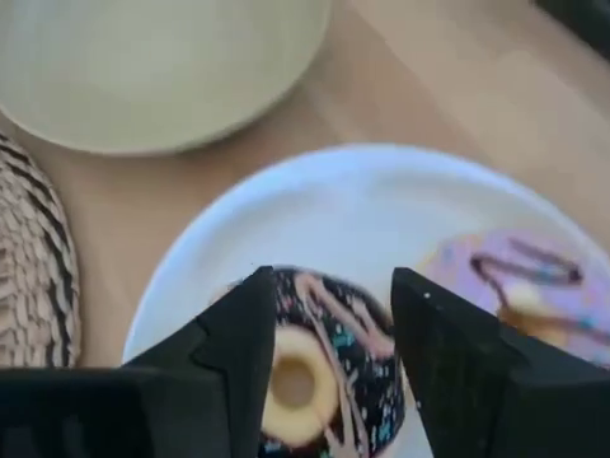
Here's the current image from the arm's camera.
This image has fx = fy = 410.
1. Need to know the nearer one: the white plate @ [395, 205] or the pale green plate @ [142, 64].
white plate
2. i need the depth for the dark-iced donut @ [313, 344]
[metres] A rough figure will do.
0.14
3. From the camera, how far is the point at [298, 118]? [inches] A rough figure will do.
9
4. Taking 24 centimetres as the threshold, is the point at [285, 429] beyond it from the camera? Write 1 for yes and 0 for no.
0
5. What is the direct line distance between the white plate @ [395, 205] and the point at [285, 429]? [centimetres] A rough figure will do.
11
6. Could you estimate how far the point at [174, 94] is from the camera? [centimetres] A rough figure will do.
23
